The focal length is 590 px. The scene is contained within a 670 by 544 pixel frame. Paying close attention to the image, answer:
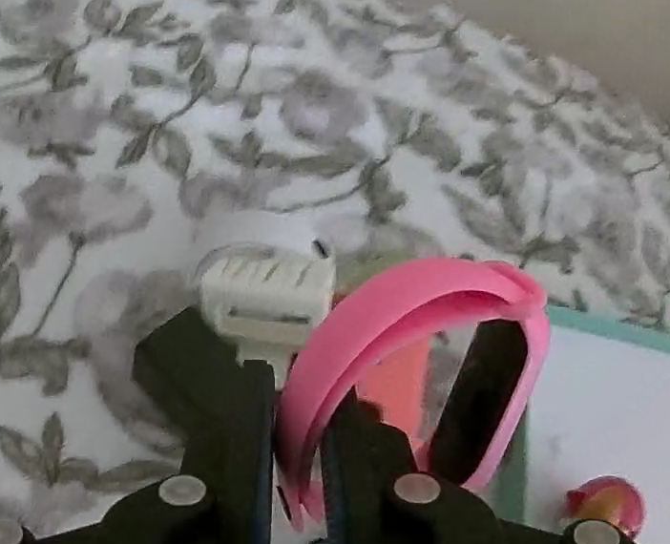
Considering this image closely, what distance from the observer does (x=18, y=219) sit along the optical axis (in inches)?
10.10

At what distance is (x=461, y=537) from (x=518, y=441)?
0.192 meters

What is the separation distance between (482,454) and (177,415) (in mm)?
135

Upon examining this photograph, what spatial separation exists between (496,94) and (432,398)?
0.824 ft

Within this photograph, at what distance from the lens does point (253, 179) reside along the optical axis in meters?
0.310

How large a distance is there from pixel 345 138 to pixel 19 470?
251mm

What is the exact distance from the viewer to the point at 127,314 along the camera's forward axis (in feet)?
0.823

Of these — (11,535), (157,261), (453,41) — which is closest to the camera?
(11,535)

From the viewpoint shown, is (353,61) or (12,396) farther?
(353,61)

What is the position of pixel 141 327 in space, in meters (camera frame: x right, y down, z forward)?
(-0.085, 0.026, 0.249)

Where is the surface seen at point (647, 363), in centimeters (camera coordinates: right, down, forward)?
(18.6, 5.6, 31.1)

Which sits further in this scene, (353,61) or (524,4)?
(524,4)

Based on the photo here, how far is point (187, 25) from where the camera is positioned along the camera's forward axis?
36.7cm

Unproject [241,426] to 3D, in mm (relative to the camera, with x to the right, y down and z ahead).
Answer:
(-15, 26, 94)

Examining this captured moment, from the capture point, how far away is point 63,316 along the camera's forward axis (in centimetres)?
24.0

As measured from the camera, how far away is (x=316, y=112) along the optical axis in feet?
1.113

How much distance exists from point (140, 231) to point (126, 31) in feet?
0.540

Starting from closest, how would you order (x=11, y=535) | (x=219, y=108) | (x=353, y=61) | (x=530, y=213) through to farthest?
(x=11, y=535) → (x=219, y=108) → (x=530, y=213) → (x=353, y=61)

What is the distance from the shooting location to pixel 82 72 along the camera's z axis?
1.045ft

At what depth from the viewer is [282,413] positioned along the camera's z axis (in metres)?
0.101

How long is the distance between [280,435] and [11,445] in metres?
0.164

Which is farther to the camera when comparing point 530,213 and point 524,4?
point 524,4

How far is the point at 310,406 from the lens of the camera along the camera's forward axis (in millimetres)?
96
